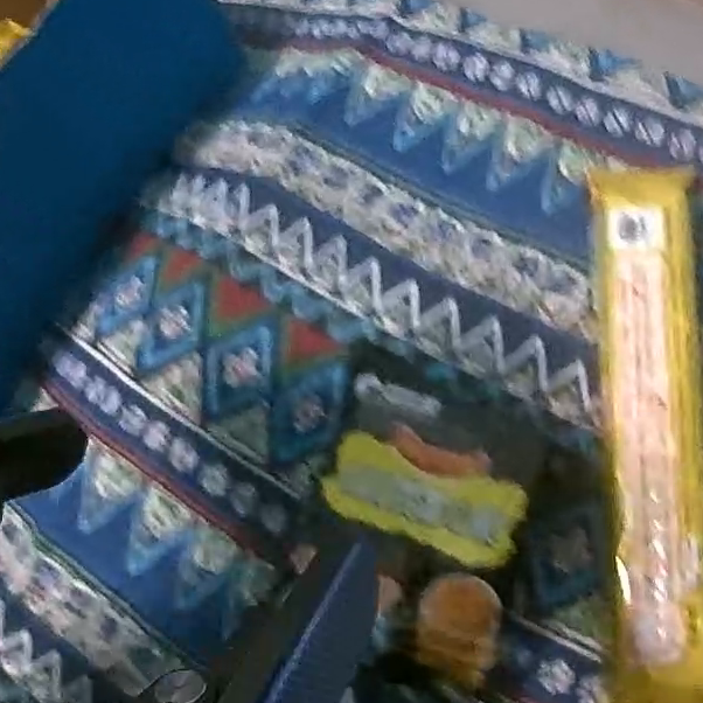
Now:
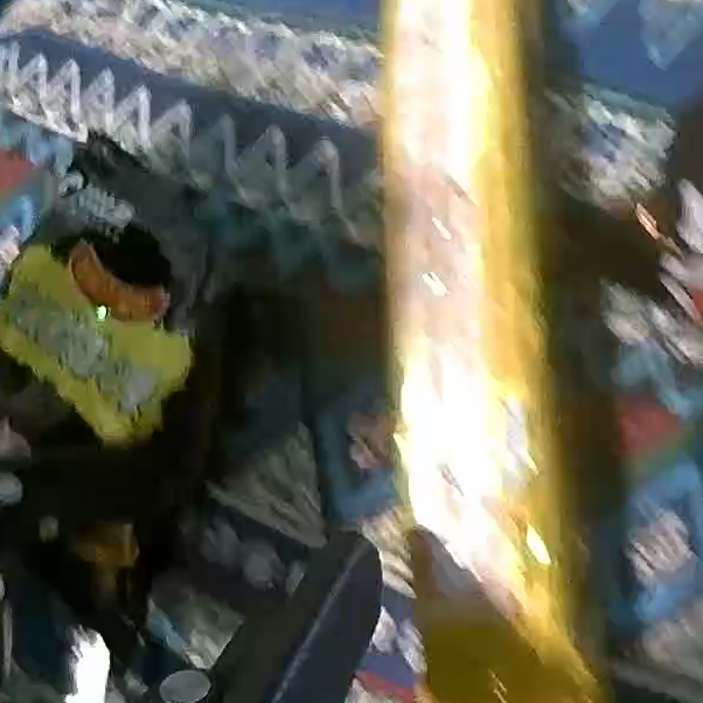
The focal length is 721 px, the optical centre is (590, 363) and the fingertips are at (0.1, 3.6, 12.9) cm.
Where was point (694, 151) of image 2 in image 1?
out of view
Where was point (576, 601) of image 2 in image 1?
out of view
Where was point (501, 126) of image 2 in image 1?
[685, 359]
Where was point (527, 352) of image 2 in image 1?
[701, 510]
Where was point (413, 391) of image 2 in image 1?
[630, 529]
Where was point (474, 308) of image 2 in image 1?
[671, 481]
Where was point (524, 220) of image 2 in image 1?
[698, 424]
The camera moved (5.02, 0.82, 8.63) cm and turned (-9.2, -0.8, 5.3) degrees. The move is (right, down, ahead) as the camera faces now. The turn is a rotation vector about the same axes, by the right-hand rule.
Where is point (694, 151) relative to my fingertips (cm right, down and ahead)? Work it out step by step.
In image 1: out of view, so can't triangulate
Depth: about 11.6 cm
Right of the camera = (x - centre x) * depth / focal length = (694 - 590) * 11.6 / 721 = 1.7 cm
Down from the camera = (y - centre y) * depth / focal length = (151 - 363) * 11.6 / 721 = -3.4 cm
Offset = (right, down, depth) - fingertips = (1.7, -3.4, 11.6) - (0.1, 3.6, 12.9) = (1.6, -7.0, -1.3) cm
Between the fingers? no
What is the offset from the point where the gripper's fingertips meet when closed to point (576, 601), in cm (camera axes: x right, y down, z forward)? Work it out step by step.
In image 1: out of view, so can't triangulate
Depth: about 13.2 cm
Right of the camera = (x - centre x) * depth / focal length = (576 - 590) * 13.2 / 721 = -0.3 cm
Down from the camera = (y - centre y) * depth / focal length = (601 - 363) * 13.2 / 721 = 4.4 cm
Offset = (right, down, depth) - fingertips = (-0.3, 4.4, 13.2) - (0.1, 3.6, 12.9) = (-0.4, 0.8, 0.3) cm
Between the fingers? yes
